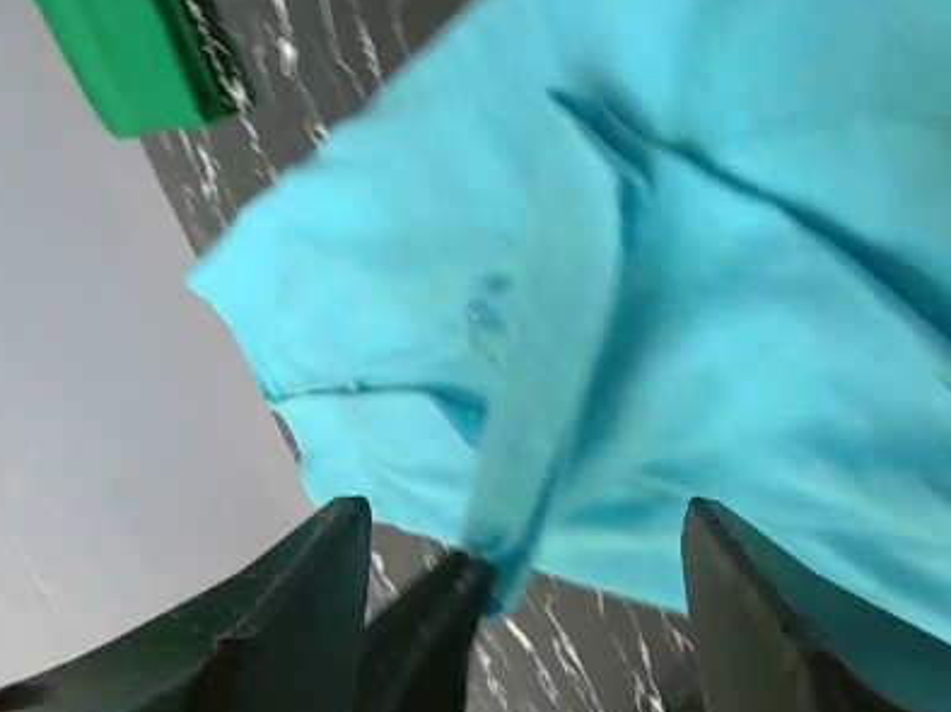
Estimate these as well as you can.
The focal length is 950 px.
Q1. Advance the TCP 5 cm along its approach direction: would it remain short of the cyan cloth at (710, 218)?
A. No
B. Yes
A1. B. Yes

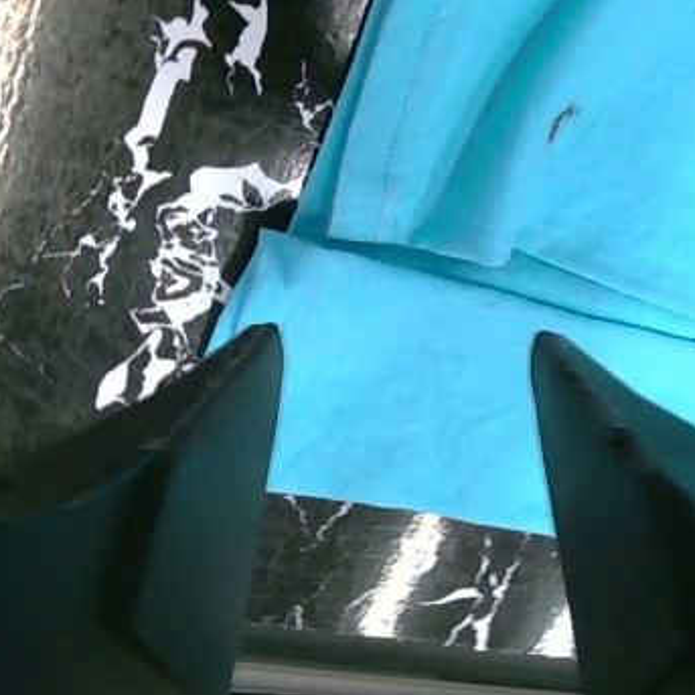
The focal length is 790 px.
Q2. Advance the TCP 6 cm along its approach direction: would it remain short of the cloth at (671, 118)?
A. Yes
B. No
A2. A. Yes

